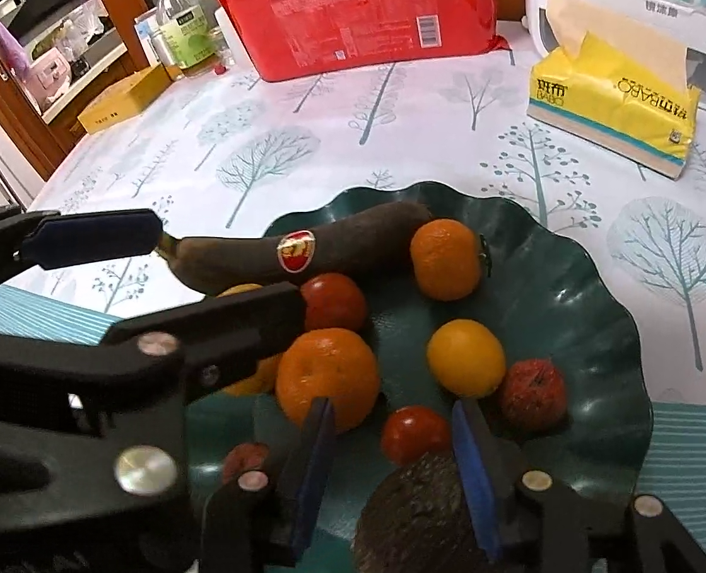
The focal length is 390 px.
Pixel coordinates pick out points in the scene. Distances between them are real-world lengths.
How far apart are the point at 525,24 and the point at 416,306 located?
16.94 inches

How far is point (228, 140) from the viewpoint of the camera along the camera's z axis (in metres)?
0.365

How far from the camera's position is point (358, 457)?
0.534 feet

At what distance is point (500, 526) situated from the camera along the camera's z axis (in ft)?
0.203

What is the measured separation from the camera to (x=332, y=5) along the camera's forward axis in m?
0.315

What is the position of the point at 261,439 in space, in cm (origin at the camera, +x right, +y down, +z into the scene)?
(-4.7, 7.6, 18.0)

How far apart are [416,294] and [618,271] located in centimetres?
12.1

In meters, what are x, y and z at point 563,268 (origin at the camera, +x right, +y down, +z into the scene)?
(0.104, -0.010, 0.171)

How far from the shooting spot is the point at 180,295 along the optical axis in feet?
0.849

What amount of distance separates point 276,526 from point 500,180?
0.244m

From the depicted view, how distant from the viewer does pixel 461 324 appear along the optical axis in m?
0.160

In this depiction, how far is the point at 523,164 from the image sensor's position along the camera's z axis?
246 millimetres

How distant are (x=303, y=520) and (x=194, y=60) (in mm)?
655

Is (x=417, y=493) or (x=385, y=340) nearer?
(x=417, y=493)

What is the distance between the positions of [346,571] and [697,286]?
0.248 meters

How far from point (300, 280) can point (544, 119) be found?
0.768ft

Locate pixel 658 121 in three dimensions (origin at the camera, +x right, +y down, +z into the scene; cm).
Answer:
(20.6, -11.9, 18.5)

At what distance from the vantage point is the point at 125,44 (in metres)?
0.607

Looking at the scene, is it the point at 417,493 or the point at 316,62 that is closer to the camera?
the point at 417,493

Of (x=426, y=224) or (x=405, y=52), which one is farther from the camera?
(x=405, y=52)

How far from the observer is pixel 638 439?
0.114m

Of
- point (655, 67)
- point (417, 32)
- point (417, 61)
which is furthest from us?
point (417, 61)

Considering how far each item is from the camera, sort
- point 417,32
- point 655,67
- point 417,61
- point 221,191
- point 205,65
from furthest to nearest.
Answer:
point 205,65
point 417,61
point 417,32
point 221,191
point 655,67
